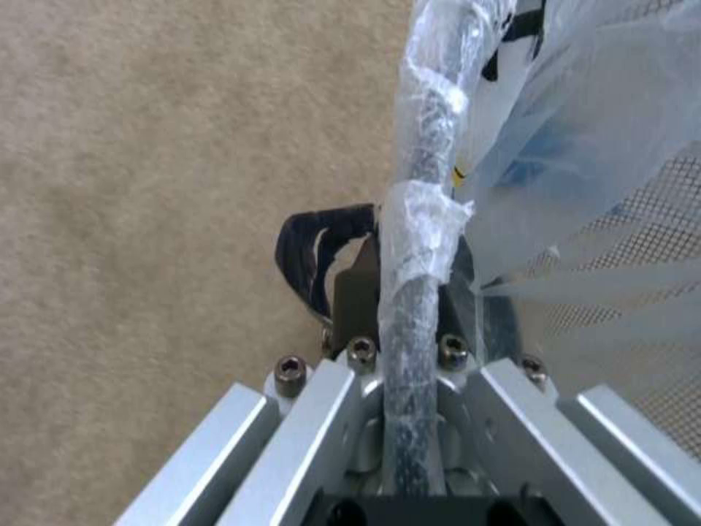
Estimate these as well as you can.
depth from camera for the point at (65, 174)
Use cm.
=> 33.9 cm or so.
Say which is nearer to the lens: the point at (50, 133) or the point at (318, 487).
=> The point at (318, 487) is closest.
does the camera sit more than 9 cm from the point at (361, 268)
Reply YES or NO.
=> YES
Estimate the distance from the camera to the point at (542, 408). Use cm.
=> It's 7.6 cm away.
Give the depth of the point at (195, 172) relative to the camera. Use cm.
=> 36.8 cm.
